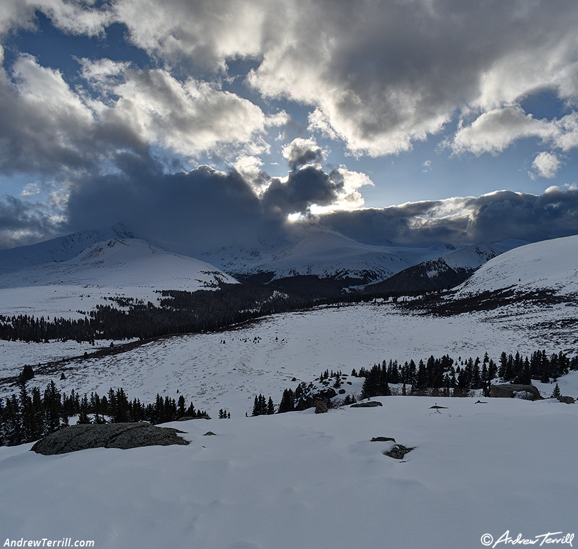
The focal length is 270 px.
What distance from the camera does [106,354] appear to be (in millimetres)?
62594

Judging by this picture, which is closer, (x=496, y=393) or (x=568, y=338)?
(x=496, y=393)

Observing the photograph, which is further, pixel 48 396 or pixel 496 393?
pixel 48 396

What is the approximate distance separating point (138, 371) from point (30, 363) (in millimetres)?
40246

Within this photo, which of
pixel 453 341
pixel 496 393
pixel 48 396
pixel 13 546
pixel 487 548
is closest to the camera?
pixel 487 548

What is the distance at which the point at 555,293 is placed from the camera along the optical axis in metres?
65.1

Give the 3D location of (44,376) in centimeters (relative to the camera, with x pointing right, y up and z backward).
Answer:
(-4693, -1955, -5178)

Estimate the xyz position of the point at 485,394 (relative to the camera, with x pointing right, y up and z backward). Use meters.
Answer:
(14.57, -8.91, -19.92)

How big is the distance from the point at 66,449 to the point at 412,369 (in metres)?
35.1

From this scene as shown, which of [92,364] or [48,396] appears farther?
[92,364]

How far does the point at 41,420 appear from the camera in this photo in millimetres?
28141

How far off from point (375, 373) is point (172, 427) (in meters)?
26.3

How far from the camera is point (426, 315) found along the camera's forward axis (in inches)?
3051

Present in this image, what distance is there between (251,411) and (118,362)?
38282mm

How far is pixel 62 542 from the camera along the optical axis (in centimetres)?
384

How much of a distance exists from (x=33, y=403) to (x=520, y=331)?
74668mm

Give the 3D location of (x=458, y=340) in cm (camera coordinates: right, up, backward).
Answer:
(3133, -1209, -4969)

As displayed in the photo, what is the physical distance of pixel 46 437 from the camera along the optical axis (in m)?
9.27

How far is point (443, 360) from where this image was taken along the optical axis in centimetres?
3675

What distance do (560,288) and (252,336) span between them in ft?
256

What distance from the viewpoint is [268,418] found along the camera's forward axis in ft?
41.9

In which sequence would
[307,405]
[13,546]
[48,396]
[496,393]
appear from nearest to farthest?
[13,546] → [496,393] → [307,405] → [48,396]

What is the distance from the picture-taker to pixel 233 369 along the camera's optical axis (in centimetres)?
4325
